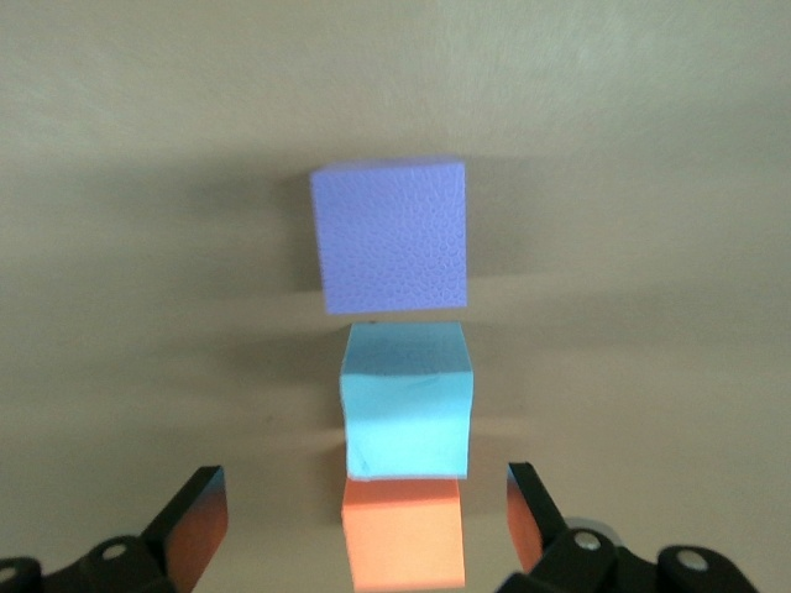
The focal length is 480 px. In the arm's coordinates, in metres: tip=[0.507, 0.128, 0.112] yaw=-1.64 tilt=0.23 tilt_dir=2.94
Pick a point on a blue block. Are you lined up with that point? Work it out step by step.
Blue block: at (408, 414)
Spot straight below the gripper: (377, 388)
Offset right in the picture ≈ 0.014 m
Offset up in the picture ≈ -0.012 m
Picture right, in the arm's axes = (cos(yaw), sin(yaw)) = (cos(-1.64), sin(-1.64)) = (-0.069, -0.998)
Picture up, in the arm's axes = (-sin(yaw), cos(yaw)) = (0.998, -0.069)
Move = offset right * picture right + offset up * picture up = 0.014 * (-0.069, -0.998) + (-0.012) * (0.998, -0.069) = (-0.013, -0.013) m
New position = tip + move = (0.507, 0.128) + (-0.013, -0.013) = (0.494, 0.115) m
Length of the move = sqrt((-0.013)^2 + (-0.013)^2) = 0.018 m
Lined up (within 0.02 m)? 0.018 < 0.02, so yes
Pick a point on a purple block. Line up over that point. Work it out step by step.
Purple block: at (391, 236)
Spot straight below the gripper: (377, 388)
Offset right in the picture ≈ 0.008 m
Offset up in the picture ≈ 0.072 m
Picture right, in the arm's axes = (cos(yaw), sin(yaw)) = (cos(-1.64), sin(-1.64)) = (-0.069, -0.998)
Picture up, in the arm's axes = (-sin(yaw), cos(yaw)) = (0.998, -0.069)
Move = offset right * picture right + offset up * picture up = 0.008 * (-0.069, -0.998) + 0.072 * (0.998, -0.069) = (0.071, -0.013) m
New position = tip + move = (0.507, 0.128) + (0.071, -0.013) = (0.578, 0.115) m
Length of the move = sqrt(0.071^2 + (-0.013)^2) = 0.072 m
Lined up before moving (within 0.02 m)? 0.072 >= 0.02, so no
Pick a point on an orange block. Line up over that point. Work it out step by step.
Orange block: at (403, 535)
Spot straight below the gripper: (377, 388)
Offset right in the picture ≈ 0.011 m
Offset up in the picture ≈ -0.090 m
Picture right, in the arm's axes = (cos(yaw), sin(yaw)) = (cos(-1.64), sin(-1.64)) = (-0.069, -0.998)
Picture up, in the arm's axes = (-sin(yaw), cos(yaw)) = (0.998, -0.069)
Move = offset right * picture right + offset up * picture up = 0.011 * (-0.069, -0.998) + (-0.090) * (0.998, -0.069) = (-0.091, -0.005) m
New position = tip + move = (0.507, 0.128) + (-0.091, -0.005) = (0.416, 0.123) m
Length of the move = sqrt((-0.091)^2 + (-0.005)^2) = 0.091 m
Lined up before moving (within 0.02 m)? 0.091 >= 0.02, so no
